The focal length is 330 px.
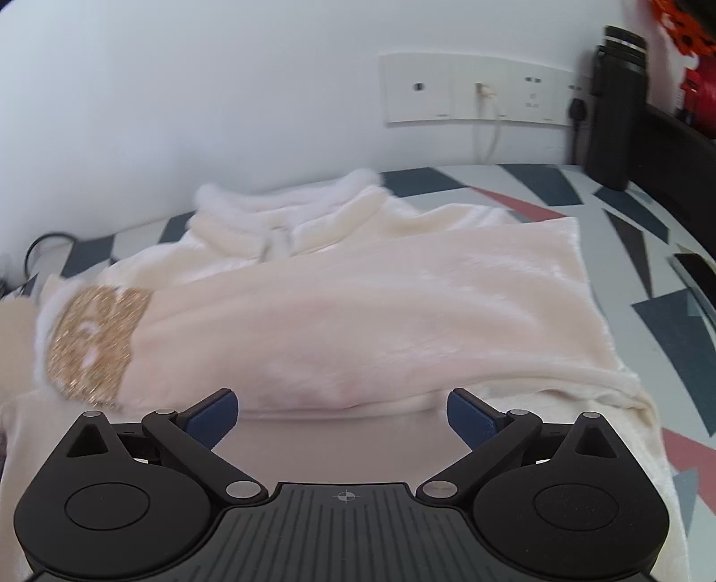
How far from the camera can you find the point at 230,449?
17.7cm

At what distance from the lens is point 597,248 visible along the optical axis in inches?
10.41

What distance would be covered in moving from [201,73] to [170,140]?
0.095 m

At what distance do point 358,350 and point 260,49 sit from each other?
346mm

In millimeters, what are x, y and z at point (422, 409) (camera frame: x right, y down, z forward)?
(46, 57, 182)

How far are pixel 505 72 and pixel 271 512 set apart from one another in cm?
49.2

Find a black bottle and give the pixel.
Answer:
[615,108]

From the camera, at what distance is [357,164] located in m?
0.403

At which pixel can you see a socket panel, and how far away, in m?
(475,87), 0.334 m

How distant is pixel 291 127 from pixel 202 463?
0.391 meters

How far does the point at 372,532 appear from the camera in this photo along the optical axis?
4.6 centimetres

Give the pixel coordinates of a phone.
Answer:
[696, 273]

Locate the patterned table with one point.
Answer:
(662, 314)

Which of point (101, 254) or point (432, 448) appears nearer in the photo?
point (432, 448)

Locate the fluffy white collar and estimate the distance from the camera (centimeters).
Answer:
(286, 201), 32.5 centimeters

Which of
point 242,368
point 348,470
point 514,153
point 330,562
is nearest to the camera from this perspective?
point 330,562

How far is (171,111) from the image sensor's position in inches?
12.41

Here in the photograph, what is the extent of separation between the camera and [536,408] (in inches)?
6.52

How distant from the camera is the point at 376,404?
185 mm

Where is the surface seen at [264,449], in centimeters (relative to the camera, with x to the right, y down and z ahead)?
(-4.4, 8.0, 17.6)

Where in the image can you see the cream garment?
(358, 308)

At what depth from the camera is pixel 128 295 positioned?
26.1 cm

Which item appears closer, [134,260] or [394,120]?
[134,260]
